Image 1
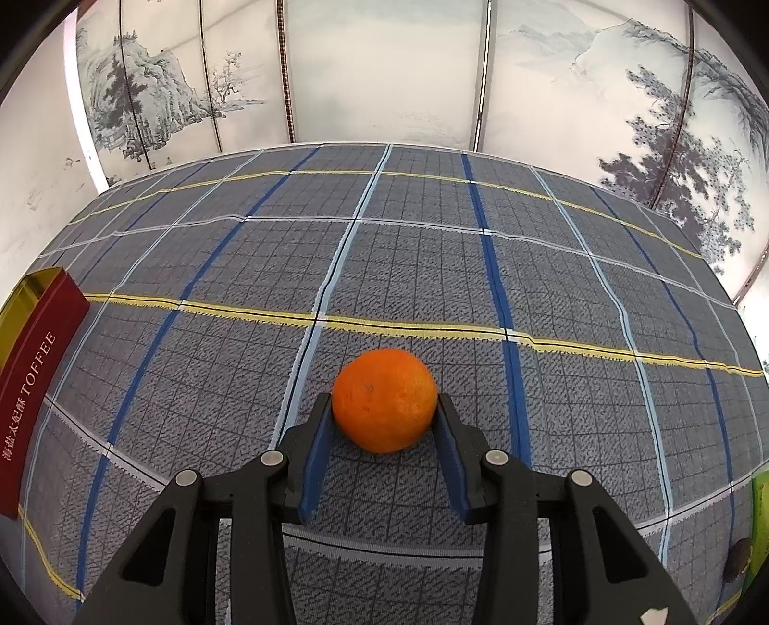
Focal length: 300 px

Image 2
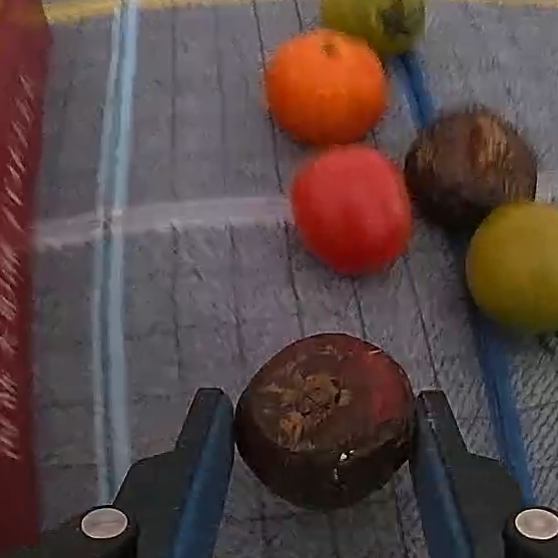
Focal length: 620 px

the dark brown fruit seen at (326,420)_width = 36 mm
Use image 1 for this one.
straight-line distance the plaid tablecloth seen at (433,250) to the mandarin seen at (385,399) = 134 mm
